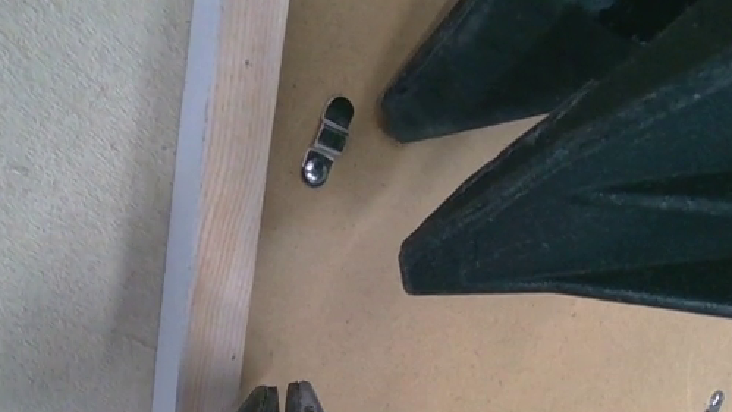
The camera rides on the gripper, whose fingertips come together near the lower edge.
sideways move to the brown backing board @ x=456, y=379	right by 5 cm
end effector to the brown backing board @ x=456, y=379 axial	3 cm
